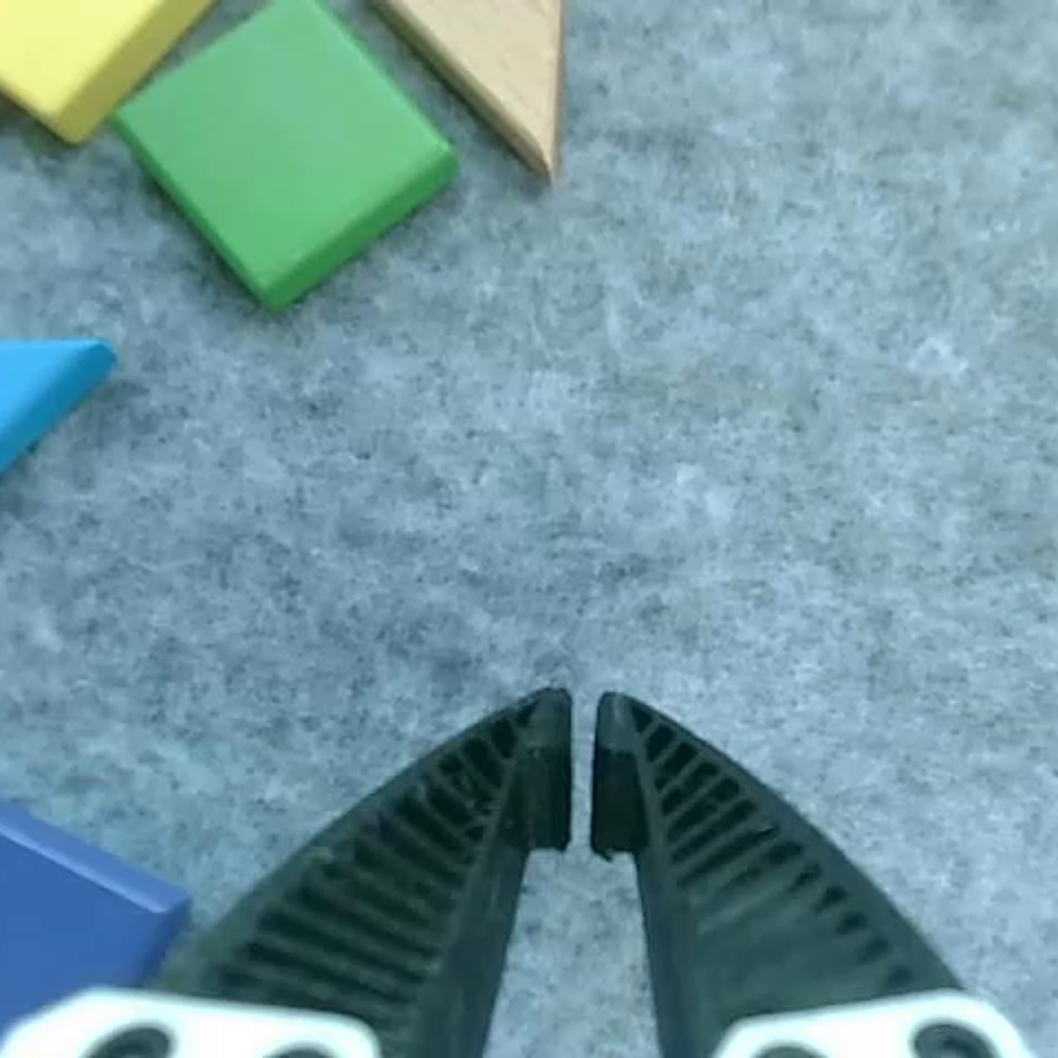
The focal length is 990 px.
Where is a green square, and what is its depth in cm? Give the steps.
Pixel: (281, 137)
Opposite edges: (212, 46), (365, 246)
Apparent size = √((365 − 212)² + (246 − 46)²) = 252 px
Actual size ≈ 3.5 cm
Depth = focal length × actual size ÷ apparent size = 990 × 3.5 ÷ 252 = 13.8 cm
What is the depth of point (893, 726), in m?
0.14
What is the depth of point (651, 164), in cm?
15.2
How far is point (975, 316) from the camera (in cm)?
15.1
